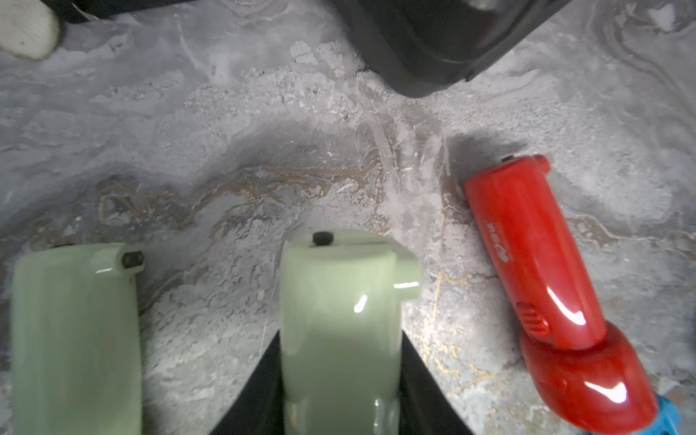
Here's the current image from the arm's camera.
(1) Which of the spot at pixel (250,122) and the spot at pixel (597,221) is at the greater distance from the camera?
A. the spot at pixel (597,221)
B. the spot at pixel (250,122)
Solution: A
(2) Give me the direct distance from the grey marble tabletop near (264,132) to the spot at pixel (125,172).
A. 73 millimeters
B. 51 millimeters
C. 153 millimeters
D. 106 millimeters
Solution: A
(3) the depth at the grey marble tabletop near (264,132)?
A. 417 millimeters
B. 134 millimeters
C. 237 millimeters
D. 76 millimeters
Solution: B
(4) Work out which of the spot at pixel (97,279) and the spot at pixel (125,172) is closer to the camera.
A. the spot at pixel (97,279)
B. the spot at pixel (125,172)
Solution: A
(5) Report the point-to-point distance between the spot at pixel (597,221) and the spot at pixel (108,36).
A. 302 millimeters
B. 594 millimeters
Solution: A
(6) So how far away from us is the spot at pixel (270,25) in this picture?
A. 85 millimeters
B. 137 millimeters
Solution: B
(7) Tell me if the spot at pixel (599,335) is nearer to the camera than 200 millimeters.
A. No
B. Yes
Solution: B
